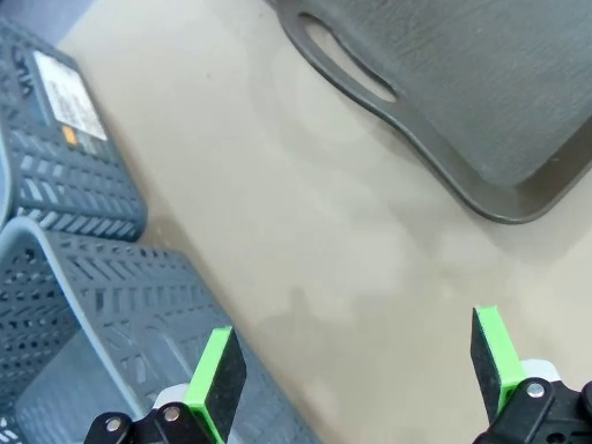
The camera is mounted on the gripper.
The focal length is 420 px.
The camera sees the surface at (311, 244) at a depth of 25.5 cm.
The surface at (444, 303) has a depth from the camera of 22.9 cm.
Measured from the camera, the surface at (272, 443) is 19.9 cm away.
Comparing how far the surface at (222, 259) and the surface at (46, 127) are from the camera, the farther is the surface at (222, 259).
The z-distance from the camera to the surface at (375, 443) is 23.5 cm.
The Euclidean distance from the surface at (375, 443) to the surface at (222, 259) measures 15.4 cm.
